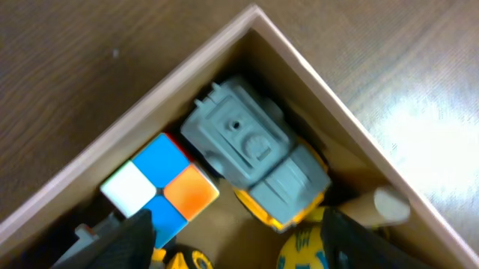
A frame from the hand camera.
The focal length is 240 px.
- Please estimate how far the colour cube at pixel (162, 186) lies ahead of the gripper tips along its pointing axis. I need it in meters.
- 0.043 meters
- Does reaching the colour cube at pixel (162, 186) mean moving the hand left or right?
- left
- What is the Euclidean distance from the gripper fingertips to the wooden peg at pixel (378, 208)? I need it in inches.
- 2.5 inches
